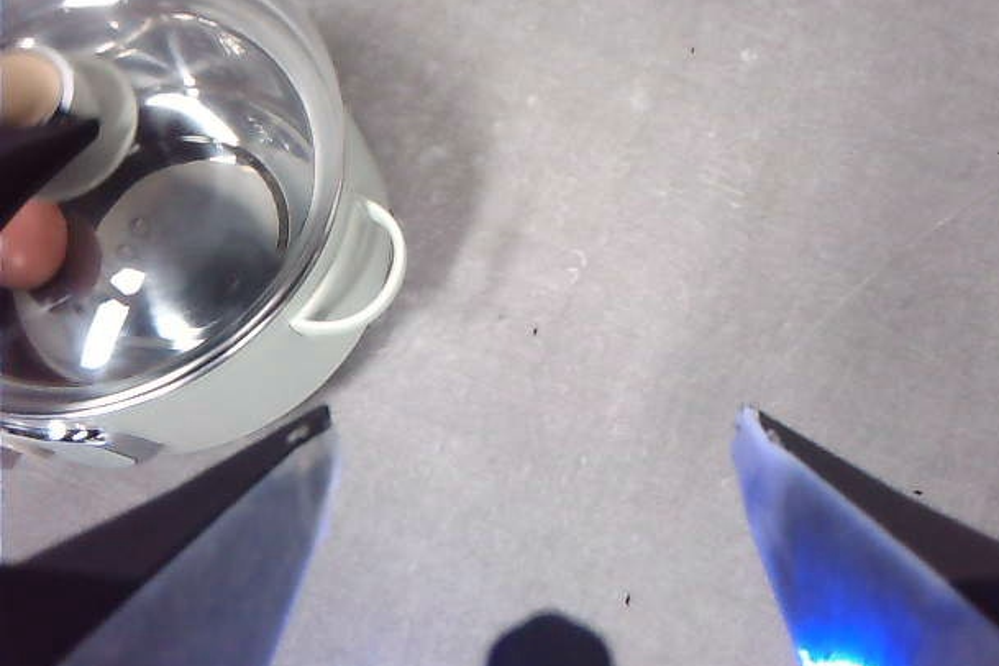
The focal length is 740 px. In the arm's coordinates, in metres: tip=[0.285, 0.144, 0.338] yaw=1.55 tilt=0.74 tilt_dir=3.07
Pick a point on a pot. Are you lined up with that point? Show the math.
Pot: at (304, 366)
Going straight down, the gripper lands at: (507, 525)
Offset right in the picture ~ -0.111 m
Offset up in the picture ~ 0.074 m
Picture right, in the arm's axes = (cos(yaw), sin(yaw)) = (cos(1.55), sin(1.55)) = (0.021, 1.000)
Picture up, in the arm's axes = (-sin(yaw), cos(yaw)) = (-1.000, 0.021)
Move = offset right * picture right + offset up * picture up = -0.111 * (0.021, 1.000) + 0.074 * (-1.000, 0.021) = (-0.076, -0.109) m
Target = tip + move = (0.285, 0.144) + (-0.076, -0.109) = (0.209, 0.035) m
Distance to move = sqrt((-0.076)**2 + (-0.109)**2) = 0.133 m
Lined up (within 0.02 m)? 0.133 >= 0.02, so no
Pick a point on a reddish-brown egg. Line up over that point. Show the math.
Reddish-brown egg: at (31, 243)
Going straight down, the gripper lands at: (507, 525)
Offset right in the picture ~ -0.259 m
Offset up in the picture ~ 0.137 m
Picture right, in the arm's axes = (cos(yaw), sin(yaw)) = (cos(1.55), sin(1.55)) = (0.021, 1.000)
Picture up, in the arm's axes = (-sin(yaw), cos(yaw)) = (-1.000, 0.021)
Move = offset right * picture right + offset up * picture up = -0.259 * (0.021, 1.000) + 0.137 * (-1.000, 0.021) = (-0.142, -0.256) m
Target = tip + move = (0.285, 0.144) + (-0.142, -0.256) = (0.143, -0.112) m
Distance to move = sqrt((-0.142)**2 + (-0.256)**2) = 0.293 m
Already lined up (within 0.02 m)? 0.293 >= 0.02, so no
